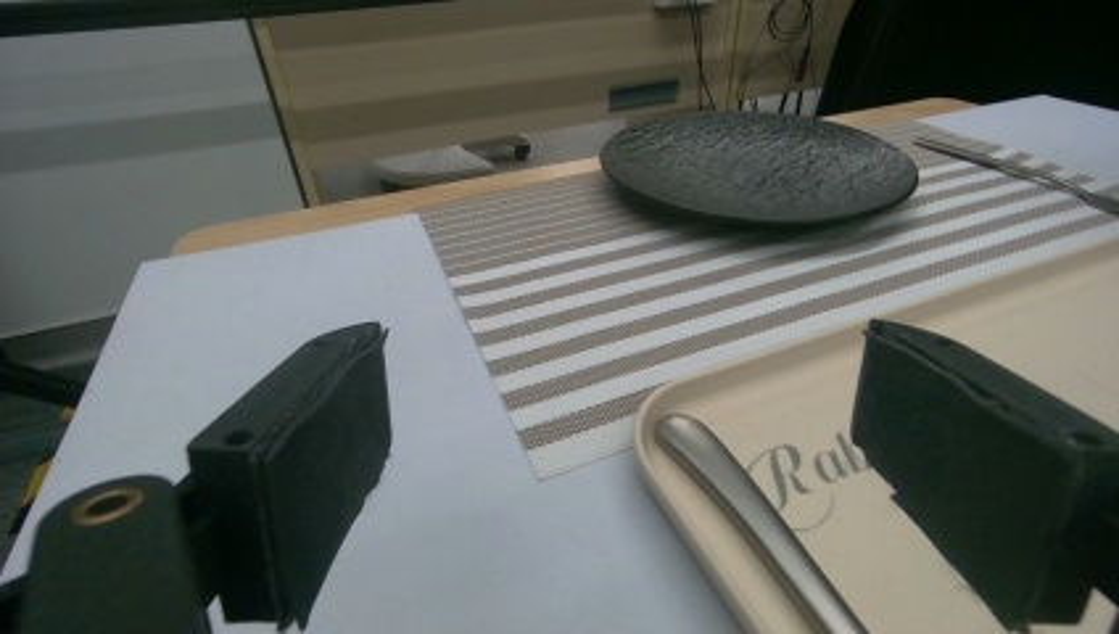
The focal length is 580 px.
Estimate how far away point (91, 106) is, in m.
1.083
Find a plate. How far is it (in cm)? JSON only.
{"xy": [758, 167], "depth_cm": 41.2}
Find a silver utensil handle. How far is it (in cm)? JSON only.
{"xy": [692, 445], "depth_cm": 20.2}
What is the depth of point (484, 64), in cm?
135.3
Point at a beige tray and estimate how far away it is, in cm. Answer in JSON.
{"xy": [1030, 318], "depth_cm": 26.5}
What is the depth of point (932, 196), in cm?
38.3
